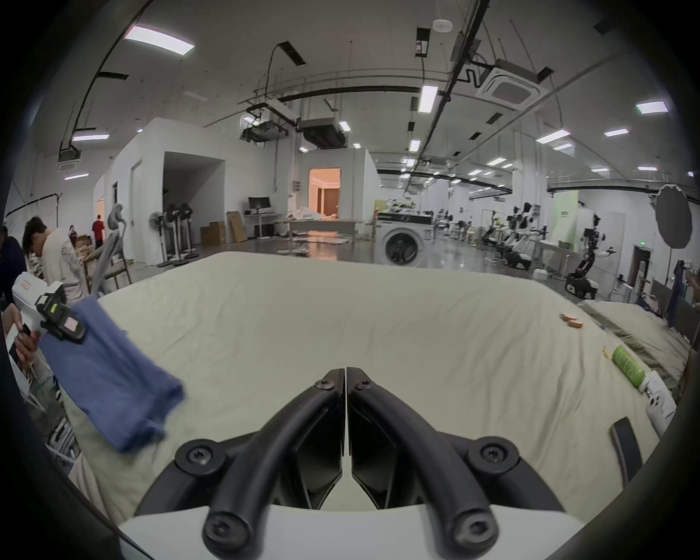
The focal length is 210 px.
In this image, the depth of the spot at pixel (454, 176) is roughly 7.132m.
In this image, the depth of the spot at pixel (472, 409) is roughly 0.241m.
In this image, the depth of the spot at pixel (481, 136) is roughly 6.561m.
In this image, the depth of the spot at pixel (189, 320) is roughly 0.415m.
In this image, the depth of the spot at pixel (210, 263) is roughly 0.904m.
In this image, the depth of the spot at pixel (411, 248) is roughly 2.158m.
